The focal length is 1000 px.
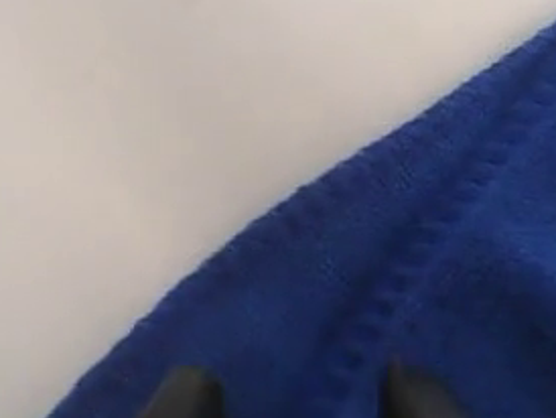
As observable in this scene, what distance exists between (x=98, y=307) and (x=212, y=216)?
2.2cm

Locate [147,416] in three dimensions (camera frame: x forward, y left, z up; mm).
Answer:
(107, 14, -22)

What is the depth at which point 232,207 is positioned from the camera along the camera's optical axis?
15.9 centimetres

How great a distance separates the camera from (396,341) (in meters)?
0.145

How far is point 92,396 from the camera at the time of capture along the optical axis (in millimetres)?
139

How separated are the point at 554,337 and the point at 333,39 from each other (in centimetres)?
6.1

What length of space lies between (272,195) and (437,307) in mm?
32

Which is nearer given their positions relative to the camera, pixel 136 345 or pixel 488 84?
pixel 136 345

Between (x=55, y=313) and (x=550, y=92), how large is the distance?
8.7 cm

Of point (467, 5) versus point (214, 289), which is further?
point (467, 5)

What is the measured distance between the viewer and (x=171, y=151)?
160 mm

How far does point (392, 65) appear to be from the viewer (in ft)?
0.553

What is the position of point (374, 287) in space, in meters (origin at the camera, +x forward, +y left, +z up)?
(0.149, -0.014, -0.012)

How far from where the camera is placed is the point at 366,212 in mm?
154

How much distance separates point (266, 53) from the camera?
0.168m

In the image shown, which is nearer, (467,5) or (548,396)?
(548,396)

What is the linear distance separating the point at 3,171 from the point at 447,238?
69 mm

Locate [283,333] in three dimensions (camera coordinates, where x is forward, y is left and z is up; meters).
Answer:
(0.145, -0.001, -0.018)

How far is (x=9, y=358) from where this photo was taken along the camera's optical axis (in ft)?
0.486

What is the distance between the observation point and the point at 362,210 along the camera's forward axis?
0.505 feet

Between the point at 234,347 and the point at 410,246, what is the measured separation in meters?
0.031
